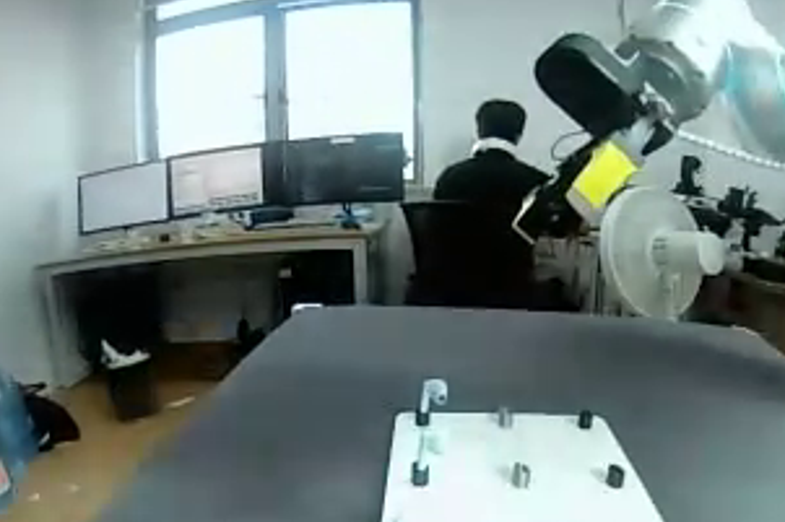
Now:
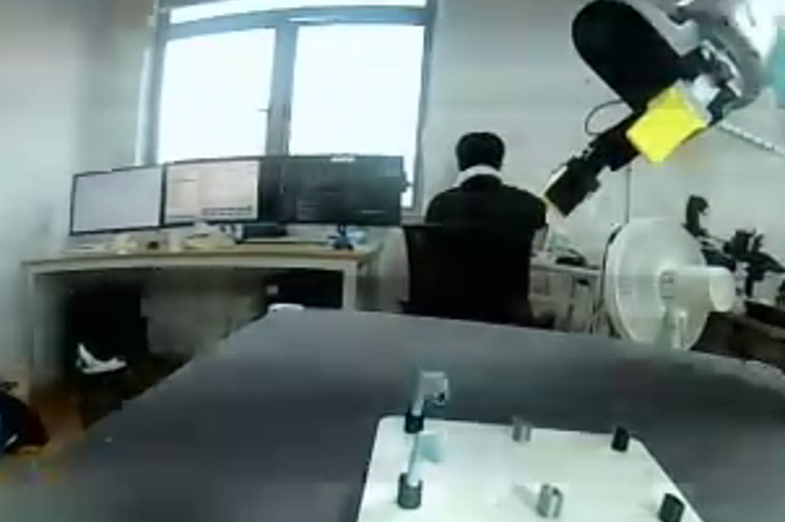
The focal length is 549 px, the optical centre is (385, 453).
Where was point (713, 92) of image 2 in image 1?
[648, 134]
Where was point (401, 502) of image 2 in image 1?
[414, 481]
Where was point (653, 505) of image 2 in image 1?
[602, 473]
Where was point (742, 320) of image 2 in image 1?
[739, 276]
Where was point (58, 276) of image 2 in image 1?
[73, 276]
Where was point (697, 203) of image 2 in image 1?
[691, 162]
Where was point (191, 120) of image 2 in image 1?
[188, 110]
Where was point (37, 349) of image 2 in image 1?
[59, 347]
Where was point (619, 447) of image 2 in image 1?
[584, 426]
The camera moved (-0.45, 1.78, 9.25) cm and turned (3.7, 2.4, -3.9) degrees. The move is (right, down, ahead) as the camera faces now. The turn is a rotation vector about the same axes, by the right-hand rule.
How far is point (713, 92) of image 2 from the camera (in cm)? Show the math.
In image 1: (648, 134)
Lens distortion: too large to triangulate
Depth by eye ≈ 20.4 cm
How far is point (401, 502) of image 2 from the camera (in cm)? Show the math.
In image 1: (414, 481)
Lens distortion: small
Corrected for the turn = (414, 481) rotated by (-3.7, -2.4, 3.9) degrees = (388, 518)
Parallax in y = 518 - 502 = 16 px
Pixels from centre = 518 - 453 = 65 px
Depth = (focal length * move down - pixels from centre * move ahead) / parallax = (549 * 1.78 - 65 * 9.25) / 16 = (977.22 - 601.25) / 16 = 375.97 / 16 = 23.5 cm
